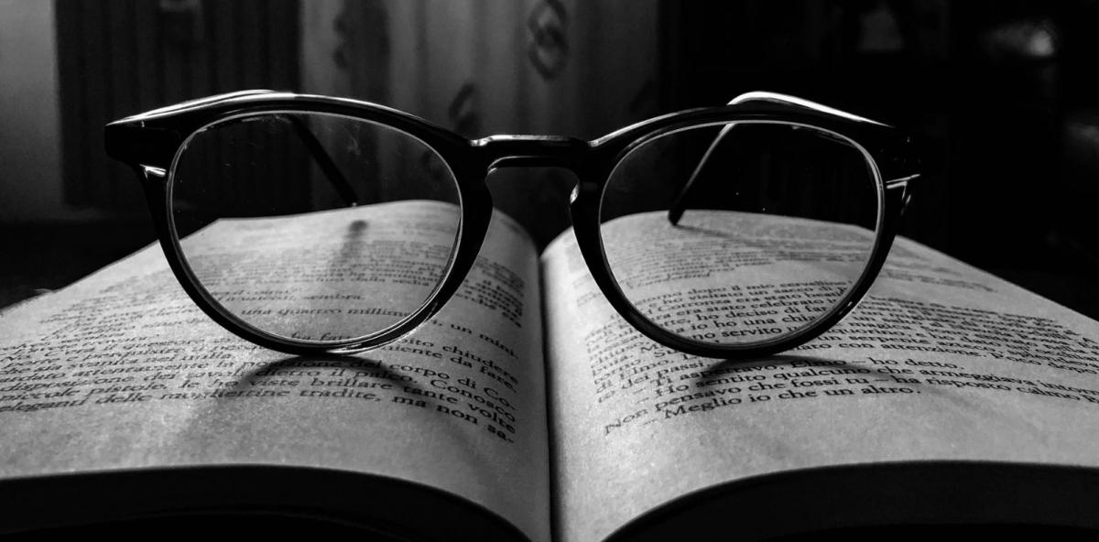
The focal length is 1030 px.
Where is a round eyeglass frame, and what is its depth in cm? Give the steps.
Location: (473, 195)
Edges: (110, 151), (907, 200)
Size in the image = √((907 − 110)² + (200 − 151)²) = 799 px
Real size ≈ 13.6 cm
Distance from the camera = focal length × real size / size in the image = 1030 × 13.6 / 799 = 17.5 cm
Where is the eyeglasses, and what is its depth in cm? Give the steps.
Location: (424, 217)
Edges: (149, 206), (897, 222)
Size in the image = √((897 − 149)² + (222 − 206)²) = 748 px
Real size ≈ 13.4 cm
Distance from the camera = focal length × real size / size in the image = 1030 × 13.4 / 748 = 18.5 cm
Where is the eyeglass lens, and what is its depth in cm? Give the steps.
Location: (314, 222)
Edges: (171, 198), (455, 244)
Size in the image = √((455 − 171)² + (244 − 198)²) = 288 px
Real size ≈ 5.2 cm
Distance from the camera = focal length × real size / size in the image = 1030 × 5.2 / 288 = 18.6 cm
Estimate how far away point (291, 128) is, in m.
0.179
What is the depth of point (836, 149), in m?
0.184
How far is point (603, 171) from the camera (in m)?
0.178
